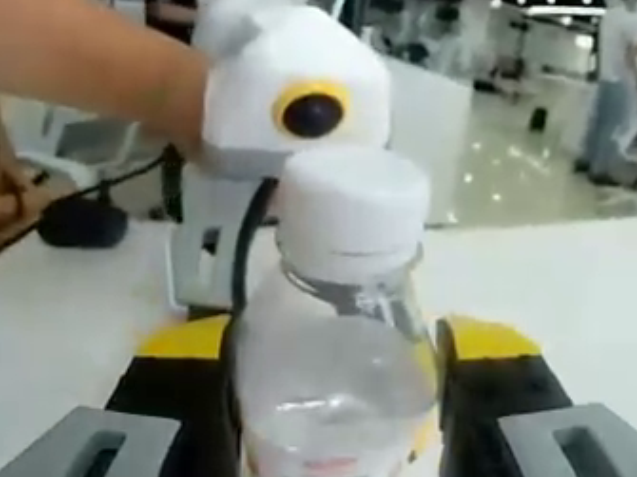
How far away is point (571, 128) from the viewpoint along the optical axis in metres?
3.554

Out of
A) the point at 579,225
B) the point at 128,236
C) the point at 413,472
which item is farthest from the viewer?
the point at 579,225

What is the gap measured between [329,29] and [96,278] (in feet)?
0.944

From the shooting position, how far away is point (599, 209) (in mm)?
2312

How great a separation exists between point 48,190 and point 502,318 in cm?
70.9

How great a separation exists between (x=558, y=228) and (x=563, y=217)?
216.7 cm

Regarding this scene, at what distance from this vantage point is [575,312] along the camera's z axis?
1.004 feet

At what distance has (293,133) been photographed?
14.1 cm

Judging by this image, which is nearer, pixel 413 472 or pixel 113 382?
pixel 413 472

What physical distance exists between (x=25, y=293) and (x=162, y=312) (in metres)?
0.124

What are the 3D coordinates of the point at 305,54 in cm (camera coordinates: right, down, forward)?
(-0.5, -6.0, 12.2)

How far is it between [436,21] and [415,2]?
33.8cm

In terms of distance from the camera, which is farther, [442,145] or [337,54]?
[442,145]

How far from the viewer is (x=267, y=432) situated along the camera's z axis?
0.093 m

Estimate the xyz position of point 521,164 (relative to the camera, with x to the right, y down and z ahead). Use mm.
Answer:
(1780, -584, 3182)

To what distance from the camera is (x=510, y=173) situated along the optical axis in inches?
115.40

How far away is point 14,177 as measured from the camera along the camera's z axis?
61.4cm

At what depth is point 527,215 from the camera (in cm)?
224.7

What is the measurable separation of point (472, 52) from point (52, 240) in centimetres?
490.5

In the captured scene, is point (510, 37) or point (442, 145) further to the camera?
point (510, 37)

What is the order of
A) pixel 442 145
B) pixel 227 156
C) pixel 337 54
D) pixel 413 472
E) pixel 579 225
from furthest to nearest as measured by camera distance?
pixel 442 145
pixel 579 225
pixel 413 472
pixel 227 156
pixel 337 54

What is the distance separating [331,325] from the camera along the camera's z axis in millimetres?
92

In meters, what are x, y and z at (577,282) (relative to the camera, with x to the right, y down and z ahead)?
(0.256, 0.057, 0.348)
